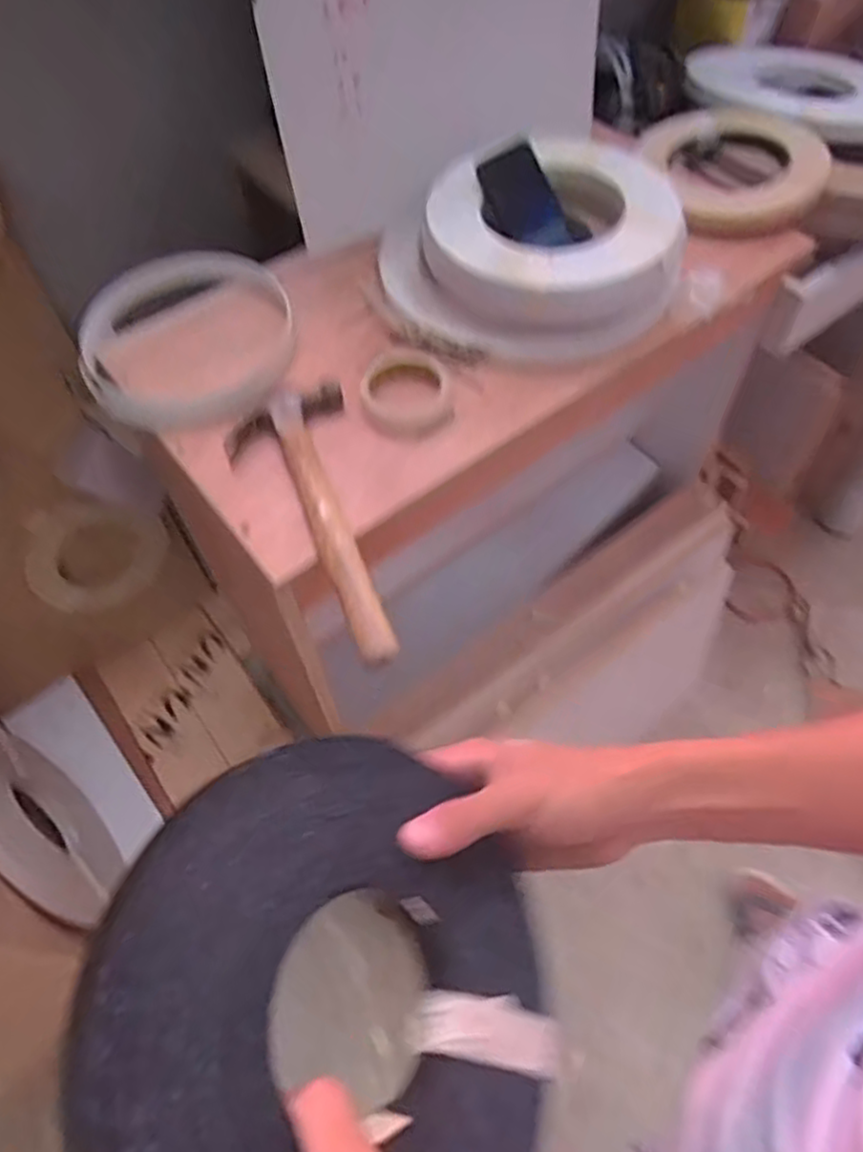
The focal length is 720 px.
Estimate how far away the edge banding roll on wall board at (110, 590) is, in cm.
135.8
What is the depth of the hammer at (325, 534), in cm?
67.1
